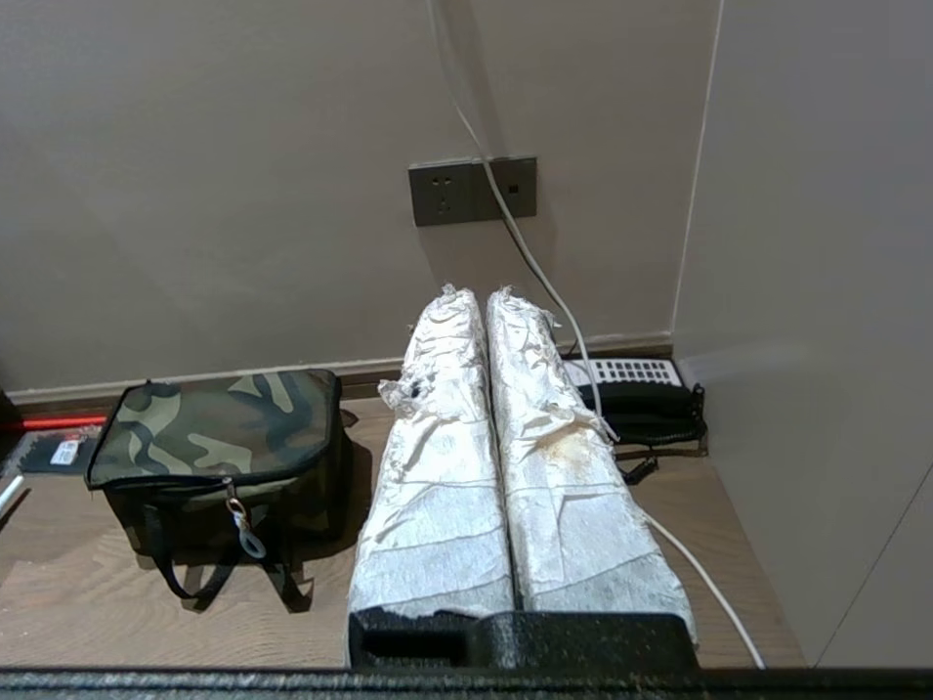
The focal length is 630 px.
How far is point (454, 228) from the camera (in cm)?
92.2
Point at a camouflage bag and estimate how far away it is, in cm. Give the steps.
Pixel: (218, 468)
Opposite edges: (86, 473), (347, 492)
Span in the image = sqrt((347 - 86)^2 + (492 - 473)^2) = 262 px
Actual span ≈ 33.2 cm
Depth = focal length * actual span / span in the image = 630 * 33.2 / 262 = 79.8 cm
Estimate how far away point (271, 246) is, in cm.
93.6
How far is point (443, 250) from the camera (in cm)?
94.5
